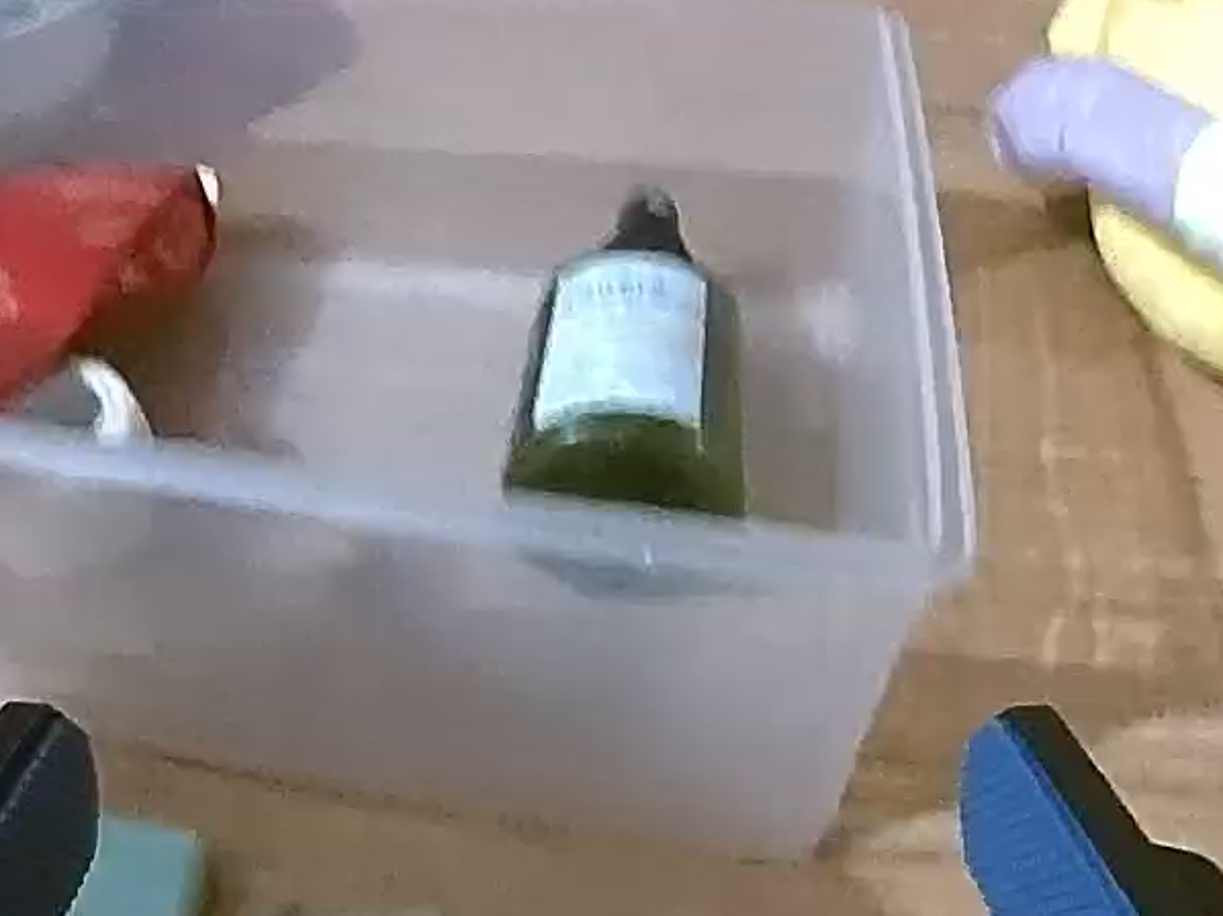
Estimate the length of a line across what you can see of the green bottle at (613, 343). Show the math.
True size: about 3.7 cm
Edges: (531, 333), (736, 359)
Size in the image = sqrt((736 - 531)^2 + (359 - 333)^2) = 207 px
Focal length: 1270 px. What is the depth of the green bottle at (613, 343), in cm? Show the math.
Distance = focal length * true size / size in the image = 1270 * 3.7 / 207 = 22.7 cm
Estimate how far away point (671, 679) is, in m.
0.160
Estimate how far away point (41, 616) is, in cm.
18.5
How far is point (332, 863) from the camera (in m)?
0.191
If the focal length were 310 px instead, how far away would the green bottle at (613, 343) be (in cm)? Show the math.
Distance = focal length * true size / size in the image = 310 * 3.7 / 207 = 5.5 cm
